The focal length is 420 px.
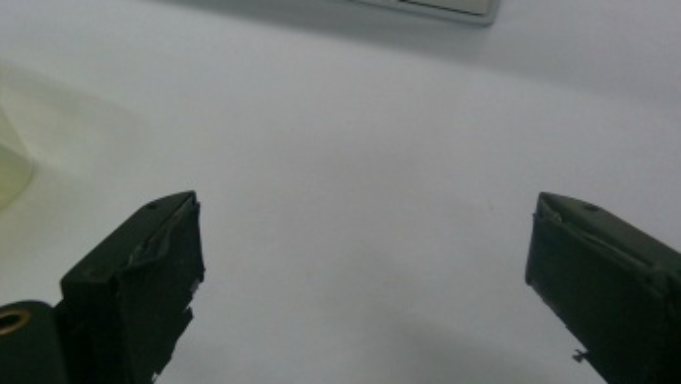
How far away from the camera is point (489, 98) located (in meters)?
0.202

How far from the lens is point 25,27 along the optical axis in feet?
0.834

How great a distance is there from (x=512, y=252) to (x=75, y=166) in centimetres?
18.8

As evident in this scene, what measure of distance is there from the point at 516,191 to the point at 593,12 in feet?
0.474

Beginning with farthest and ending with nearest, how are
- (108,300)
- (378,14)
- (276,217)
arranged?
(378,14), (276,217), (108,300)

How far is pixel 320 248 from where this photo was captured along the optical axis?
0.515 feet

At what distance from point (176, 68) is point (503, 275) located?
191 millimetres

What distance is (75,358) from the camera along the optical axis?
63 millimetres

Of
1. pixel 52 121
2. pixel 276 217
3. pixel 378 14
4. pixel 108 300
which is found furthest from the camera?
pixel 378 14

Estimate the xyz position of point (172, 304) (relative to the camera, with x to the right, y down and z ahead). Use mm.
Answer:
(-32, 22, 79)

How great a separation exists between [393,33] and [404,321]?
0.163 meters

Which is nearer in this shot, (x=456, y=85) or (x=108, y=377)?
(x=108, y=377)

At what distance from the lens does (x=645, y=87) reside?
0.205 metres

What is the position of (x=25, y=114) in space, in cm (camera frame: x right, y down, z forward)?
(-16.0, -4.0, 20.6)

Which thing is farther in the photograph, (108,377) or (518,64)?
(518,64)

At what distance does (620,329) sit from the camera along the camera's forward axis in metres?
0.070

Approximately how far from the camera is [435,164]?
0.590ft

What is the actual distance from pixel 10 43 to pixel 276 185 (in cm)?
20.5

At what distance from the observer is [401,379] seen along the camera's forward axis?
0.427ft

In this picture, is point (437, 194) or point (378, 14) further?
point (378, 14)

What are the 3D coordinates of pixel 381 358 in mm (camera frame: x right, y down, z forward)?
(13, 53, 134)

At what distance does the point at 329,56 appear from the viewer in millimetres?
225

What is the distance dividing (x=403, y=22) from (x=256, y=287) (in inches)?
6.84
